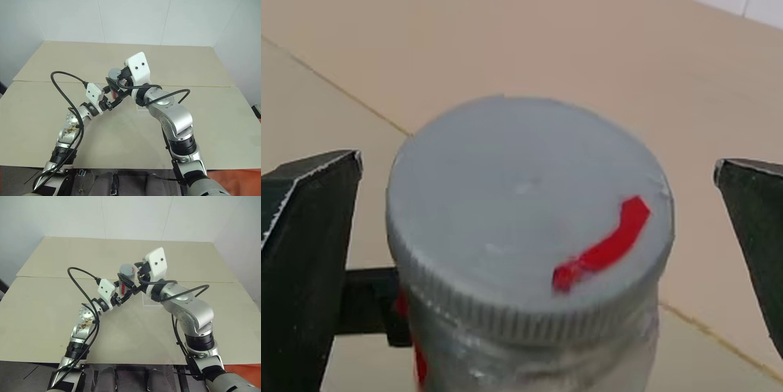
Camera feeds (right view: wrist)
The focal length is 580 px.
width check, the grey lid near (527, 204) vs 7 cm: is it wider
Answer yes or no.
No

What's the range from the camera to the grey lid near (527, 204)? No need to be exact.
8 cm

